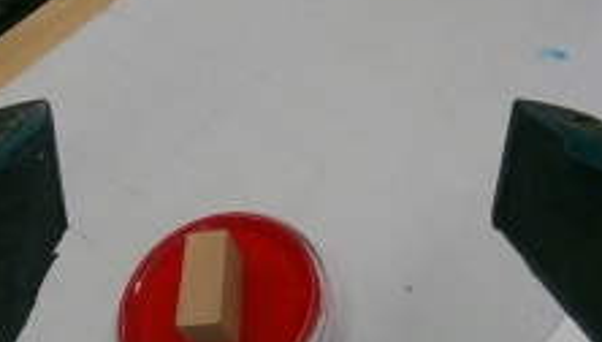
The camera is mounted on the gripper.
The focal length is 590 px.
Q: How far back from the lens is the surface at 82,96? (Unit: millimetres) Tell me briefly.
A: Along the camera's viewing axis, the surface at 82,96 is 333 mm out.
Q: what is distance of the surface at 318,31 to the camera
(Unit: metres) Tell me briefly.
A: From where the picture was taken, the surface at 318,31 is about 0.321 m away.
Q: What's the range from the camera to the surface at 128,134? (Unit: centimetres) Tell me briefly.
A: From the lens, the surface at 128,134 is about 30.3 cm away.
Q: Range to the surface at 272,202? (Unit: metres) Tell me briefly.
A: The surface at 272,202 is at a depth of 0.253 m.
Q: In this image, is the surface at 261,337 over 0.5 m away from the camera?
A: No.
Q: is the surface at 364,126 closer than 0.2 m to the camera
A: No.
